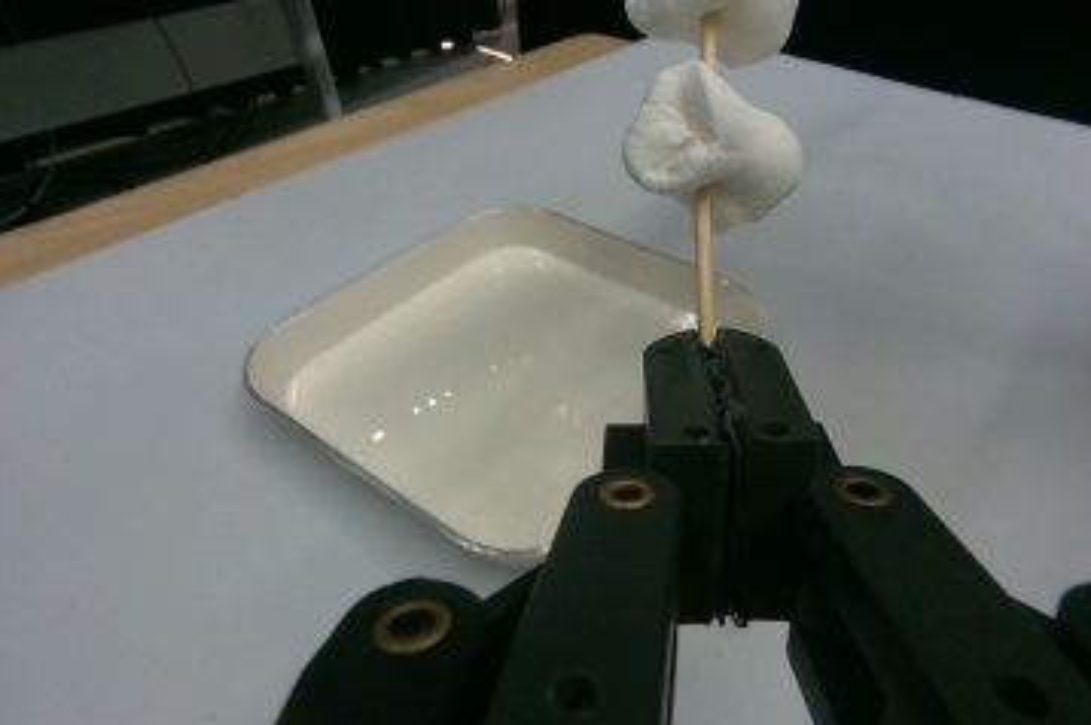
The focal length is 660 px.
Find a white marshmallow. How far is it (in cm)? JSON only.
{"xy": [702, 141], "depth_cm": 11.3}
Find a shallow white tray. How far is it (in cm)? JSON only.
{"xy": [455, 373], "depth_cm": 25.4}
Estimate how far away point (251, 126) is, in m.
1.866
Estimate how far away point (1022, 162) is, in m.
0.404
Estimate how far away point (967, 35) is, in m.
0.765
